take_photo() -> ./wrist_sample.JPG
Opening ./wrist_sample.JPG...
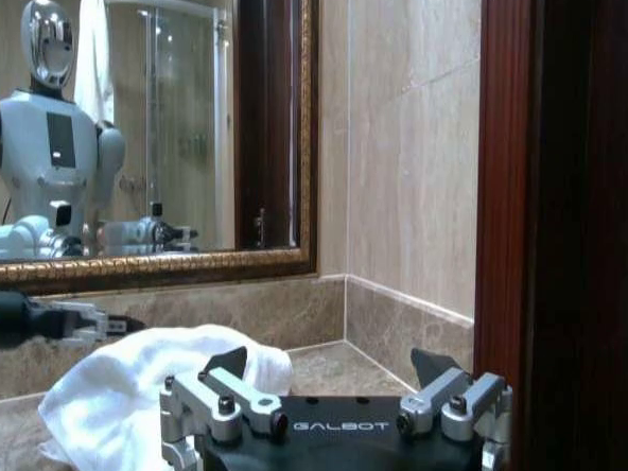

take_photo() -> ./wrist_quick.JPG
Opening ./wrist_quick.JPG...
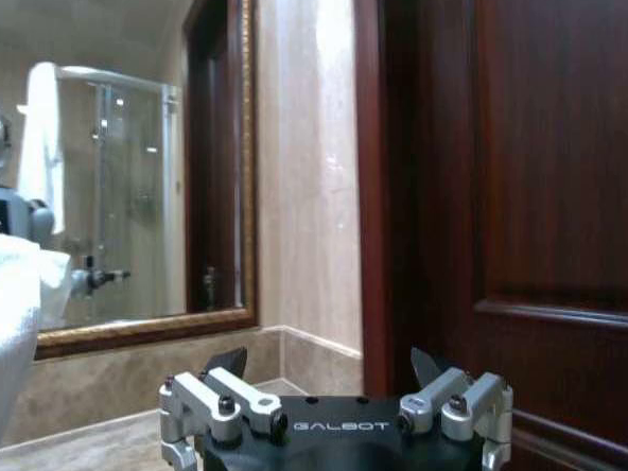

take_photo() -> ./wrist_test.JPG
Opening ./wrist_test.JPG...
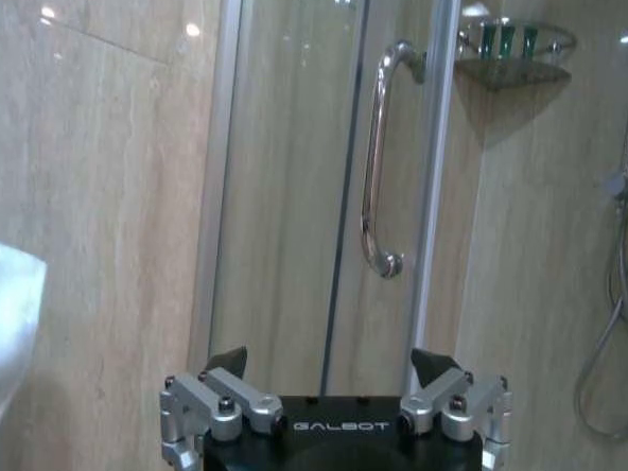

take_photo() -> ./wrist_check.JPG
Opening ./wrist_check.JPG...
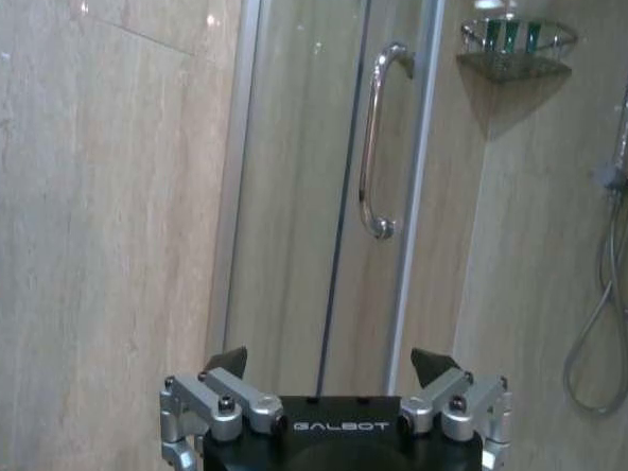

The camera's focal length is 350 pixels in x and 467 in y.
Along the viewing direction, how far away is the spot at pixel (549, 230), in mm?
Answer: 942 mm
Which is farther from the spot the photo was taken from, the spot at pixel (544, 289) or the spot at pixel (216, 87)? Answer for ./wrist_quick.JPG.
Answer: the spot at pixel (216, 87)
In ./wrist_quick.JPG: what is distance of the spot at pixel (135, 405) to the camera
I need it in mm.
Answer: 761 mm
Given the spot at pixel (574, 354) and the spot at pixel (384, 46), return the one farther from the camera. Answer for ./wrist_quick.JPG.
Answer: the spot at pixel (384, 46)
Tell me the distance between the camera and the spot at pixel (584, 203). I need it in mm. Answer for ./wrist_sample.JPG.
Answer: 429 mm
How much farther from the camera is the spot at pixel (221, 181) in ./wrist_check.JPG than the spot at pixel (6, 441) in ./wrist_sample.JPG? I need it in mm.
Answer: 272 mm
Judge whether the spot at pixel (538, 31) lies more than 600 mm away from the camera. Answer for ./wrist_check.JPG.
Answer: yep
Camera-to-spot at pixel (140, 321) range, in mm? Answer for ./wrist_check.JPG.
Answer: 652 mm
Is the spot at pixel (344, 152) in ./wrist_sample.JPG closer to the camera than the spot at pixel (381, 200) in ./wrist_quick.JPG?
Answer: nope
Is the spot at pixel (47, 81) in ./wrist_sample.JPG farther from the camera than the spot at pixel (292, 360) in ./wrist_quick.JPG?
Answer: yep
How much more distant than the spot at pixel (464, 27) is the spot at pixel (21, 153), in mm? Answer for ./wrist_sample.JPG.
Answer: 512 mm
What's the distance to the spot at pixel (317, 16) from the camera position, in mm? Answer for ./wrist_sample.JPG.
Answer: 735 mm
